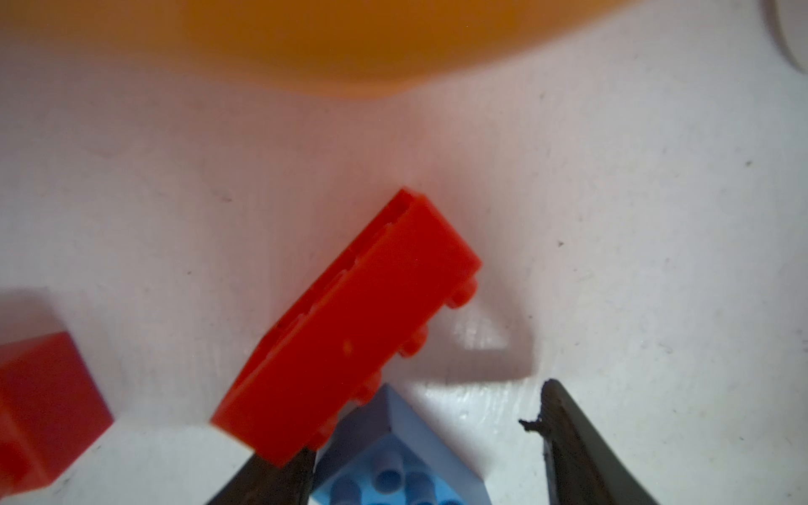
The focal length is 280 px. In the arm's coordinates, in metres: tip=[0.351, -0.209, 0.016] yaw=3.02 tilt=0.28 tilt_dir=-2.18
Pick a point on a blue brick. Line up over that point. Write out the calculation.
Blue brick: at (385, 461)
Spot straight below the gripper: (403, 411)
Gap right in the image ≈ -0.007 m
Gap up in the image ≈ -0.001 m
Image right, in the arm's axes = (cos(yaw), sin(yaw)) = (cos(3.02), sin(3.02)) = (-0.993, 0.121)
Image up, in the arm's axes = (-sin(yaw), cos(yaw)) = (-0.121, -0.993)
Move = gap right × image right + gap up × image up = -0.007 × (-0.993, 0.121) + (-0.001) × (-0.121, -0.993) = (0.007, 0.000) m
Target = tip + move = (0.351, -0.209) + (0.007, 0.000) = (0.358, -0.209) m
Length of the move = √(0.007² + 0.000²) = 0.007 m
Lined up before the move (within 0.02 m)? 0.007 < 0.02, so yes
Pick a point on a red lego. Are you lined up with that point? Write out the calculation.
Red lego: at (279, 397)
Spot straight below the gripper: (403, 411)
Gap right in the image ≈ -0.029 m
Gap up in the image ≈ 0.030 m
Image right, in the arm's axes = (cos(yaw), sin(yaw)) = (cos(3.02), sin(3.02)) = (-0.993, 0.121)
Image up, in the arm's axes = (-sin(yaw), cos(yaw)) = (-0.121, -0.993)
Move = gap right × image right + gap up × image up = -0.029 × (-0.993, 0.121) + 0.030 × (-0.121, -0.993) = (0.025, -0.033) m
Target = tip + move = (0.351, -0.209) + (0.025, -0.033) = (0.376, -0.242) m
Length of the move = √(0.025² + (-0.033)²) = 0.041 m
Lined up (within 0.02 m)? 0.041 ≥ 0.02, so no
